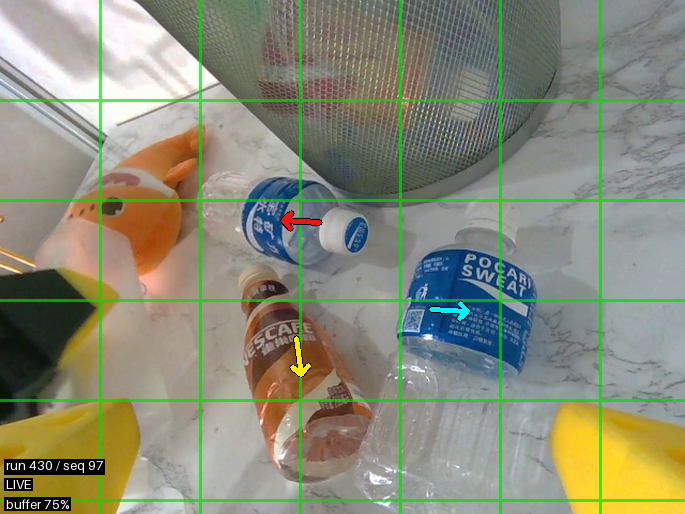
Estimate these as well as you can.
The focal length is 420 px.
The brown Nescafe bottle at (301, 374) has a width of 53mm.
